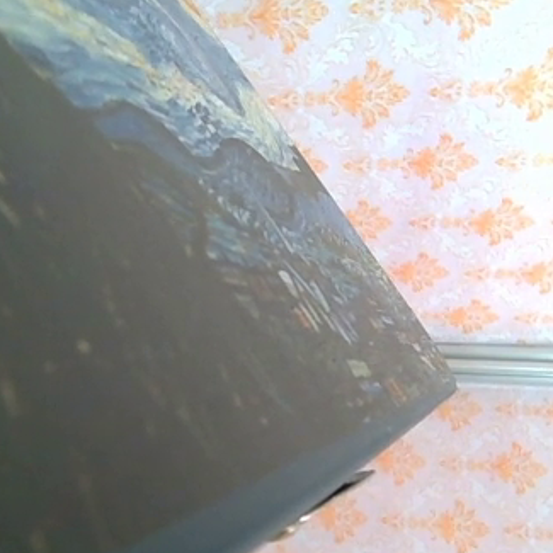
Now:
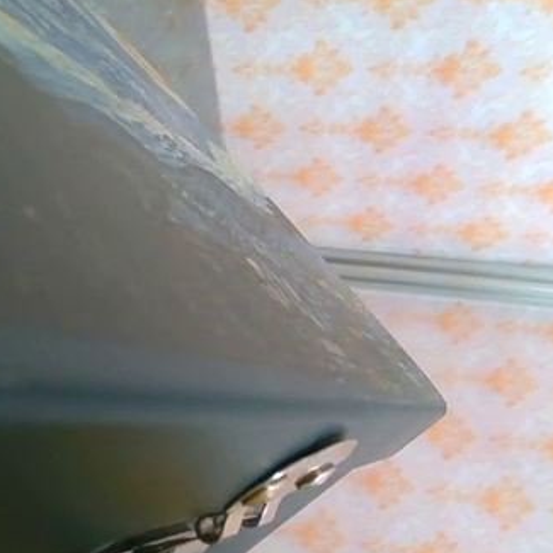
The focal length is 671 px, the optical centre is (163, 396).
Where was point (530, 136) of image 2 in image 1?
[511, 222]
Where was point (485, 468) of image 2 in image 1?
out of view
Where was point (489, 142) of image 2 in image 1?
[470, 229]
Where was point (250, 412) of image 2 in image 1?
moved
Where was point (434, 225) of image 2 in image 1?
[421, 311]
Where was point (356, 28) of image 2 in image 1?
[327, 127]
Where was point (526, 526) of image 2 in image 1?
out of view
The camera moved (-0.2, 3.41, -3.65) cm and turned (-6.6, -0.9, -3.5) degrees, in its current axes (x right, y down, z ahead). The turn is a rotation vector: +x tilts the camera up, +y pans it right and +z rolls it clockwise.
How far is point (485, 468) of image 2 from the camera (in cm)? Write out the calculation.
In image 1: out of view, so can't triangulate
Depth by eye ≈ 72.5 cm
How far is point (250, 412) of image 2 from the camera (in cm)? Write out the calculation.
In image 1: it moved, so can't triangulate
Depth by eye ≈ 7.4 cm
